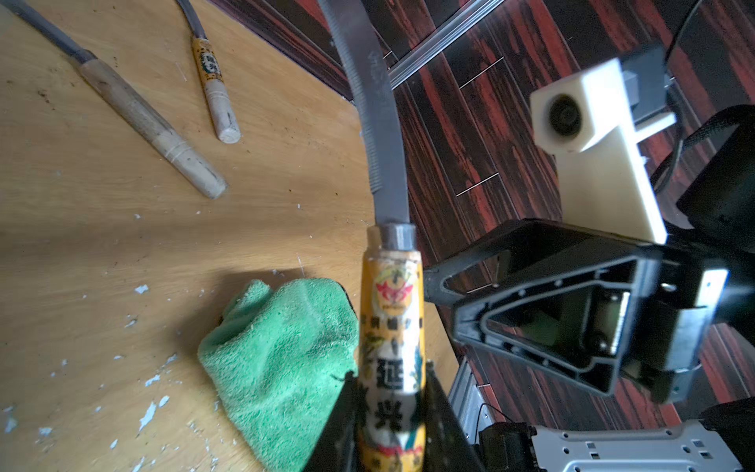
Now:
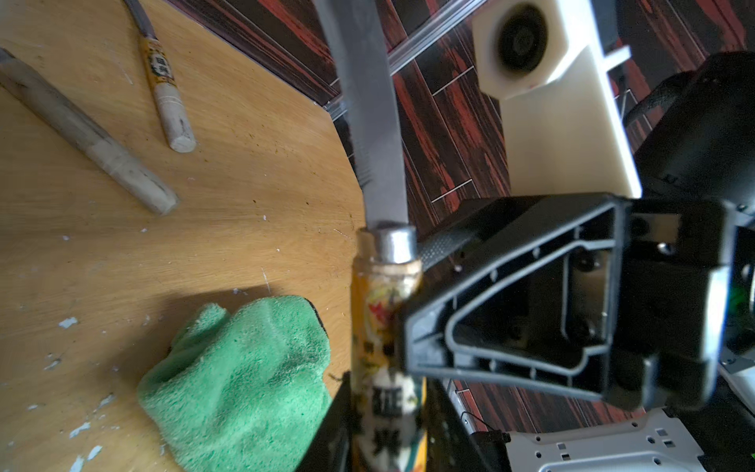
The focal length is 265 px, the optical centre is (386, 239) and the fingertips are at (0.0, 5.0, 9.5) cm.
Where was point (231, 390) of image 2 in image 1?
[275, 357]
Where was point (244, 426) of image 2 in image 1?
[286, 391]
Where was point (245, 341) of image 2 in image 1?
[287, 314]
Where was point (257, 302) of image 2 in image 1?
[295, 281]
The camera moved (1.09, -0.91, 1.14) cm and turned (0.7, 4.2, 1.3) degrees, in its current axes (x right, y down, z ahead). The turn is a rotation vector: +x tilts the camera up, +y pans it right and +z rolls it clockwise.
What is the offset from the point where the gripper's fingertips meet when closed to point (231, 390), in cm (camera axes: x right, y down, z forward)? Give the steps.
In image 1: (275, 357)
Lens distortion: small
With the camera's turn undone = (275, 357) rotated by (-0.7, -4.2, -1.3) degrees = (254, 368)
Shift in x = 254 - 231 = 23 px
Pixels from centre = 254 - 386 = -132 px
Depth = (focal length * move right - pixels from centre * move ahead) / shift = (265 * 1.09 - (-132) * 1.14) / 23 = (288.85 - (-150.48)) / 23 = 439.33 / 23 = 19.1 cm
Right of the camera ≈ -11.3 cm
Down from the camera ≈ 10.2 cm
Offset = (right, down, depth) - fingertips = (-11.3, 10.2, 19.1) - (0.0, 5.0, 9.5) = (-11.3, 5.2, 9.6) cm
Between the fingers? no
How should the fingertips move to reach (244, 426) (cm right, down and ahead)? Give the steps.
In image 1: (286, 391)
Lens distortion: small
With the camera's turn undone = (286, 391) rotated by (-0.7, -4.2, -1.3) degrees = (266, 403)
Shift in y = 403 - 426 = -23 px
Pixels from centre = 403 - 239 = 164 px
Depth = (focal length * move down - pixels from centre * move ahead) / shift = (265 * (-0.91) - 164 * 1.14) / (-23) = (-241.15 - 186.96) / (-23) = -428.11 / (-23) = 18.6 cm
Right of the camera ≈ -10.0 cm
Down from the camera ≈ 12.3 cm
Offset = (right, down, depth) - fingertips = (-10.0, 12.3, 18.6) - (0.0, 5.0, 9.5) = (-10.0, 7.3, 9.1) cm
Between the fingers? no
